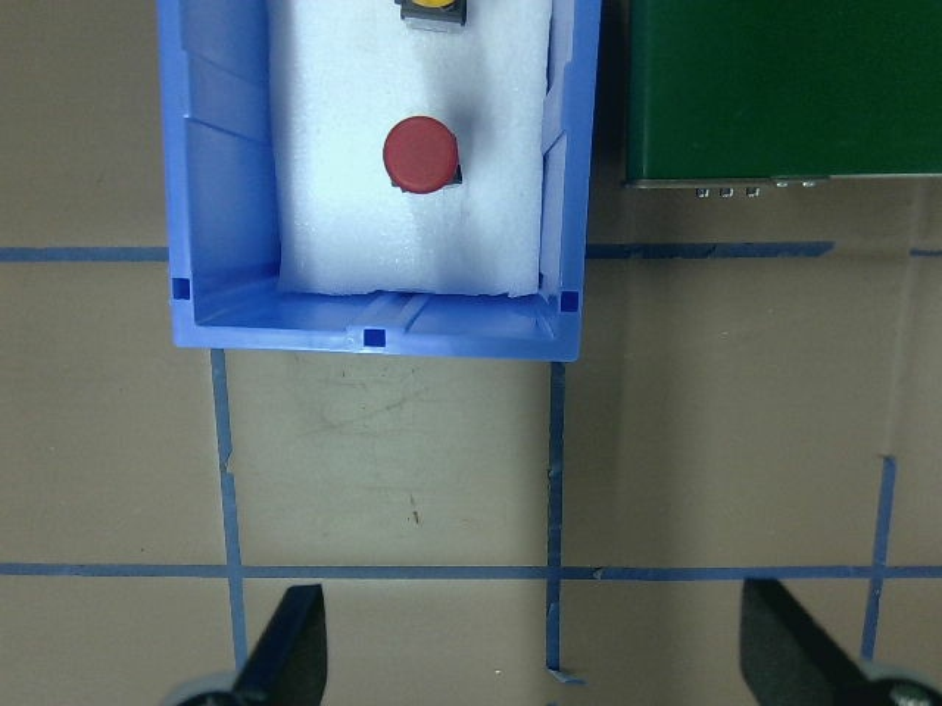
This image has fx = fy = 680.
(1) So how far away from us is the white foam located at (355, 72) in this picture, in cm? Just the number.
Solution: 40.9
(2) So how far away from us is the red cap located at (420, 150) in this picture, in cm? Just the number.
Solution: 34.4
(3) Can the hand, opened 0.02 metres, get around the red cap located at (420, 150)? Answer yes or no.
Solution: No
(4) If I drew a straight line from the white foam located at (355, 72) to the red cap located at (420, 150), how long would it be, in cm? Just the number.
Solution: 10.3
